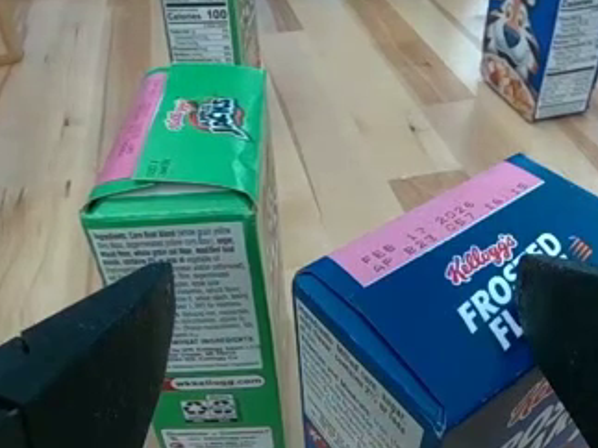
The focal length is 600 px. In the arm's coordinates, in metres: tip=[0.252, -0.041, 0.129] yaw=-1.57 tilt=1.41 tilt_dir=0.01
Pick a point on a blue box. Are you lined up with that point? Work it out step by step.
Blue box: at (485, 328)
Going straight down, the gripper lands at: (342, 313)
Offset right in the image ≈ 0.025 m
Offset up in the image ≈ -0.006 m
Image right, in the arm's axes = (cos(yaw), sin(yaw)) = (cos(-1.57), sin(-1.57)) = (0.001, -1.000)
Image up, in the arm's axes = (-sin(yaw), cos(yaw)) = (1.000, 0.001)
Move = offset right * image right + offset up * image up = 0.025 * (0.001, -1.000) + (-0.006) * (1.000, 0.001) = (-0.006, -0.025) m
Target = tip + move = (0.252, -0.041) + (-0.006, -0.025) = (0.246, -0.066) m
Distance to move = sqrt((-0.006)^2 + (-0.025)^2) = 0.026 m
Lined up (within 0.02 m)? 0.026 >= 0.02, so no
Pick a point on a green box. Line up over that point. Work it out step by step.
Green box: at (189, 252)
Going straight down, the gripper lands at: (342, 313)
Offset right in the image ≈ -0.036 m
Offset up in the image ≈ 0.036 m
Image right, in the arm's axes = (cos(yaw), sin(yaw)) = (cos(-1.57), sin(-1.57)) = (0.001, -1.000)
Image up, in the arm's axes = (-sin(yaw), cos(yaw)) = (1.000, 0.001)
Move = offset right * image right + offset up * image up = -0.036 * (0.001, -1.000) + 0.036 * (1.000, 0.001) = (0.036, 0.036) m
Target = tip + move = (0.252, -0.041) + (0.036, 0.036) = (0.288, -0.005) m
Distance to move = sqrt(0.036^2 + 0.036^2) = 0.051 m
Lined up before moving (within 0.02 m)? 0.051 >= 0.02, so no
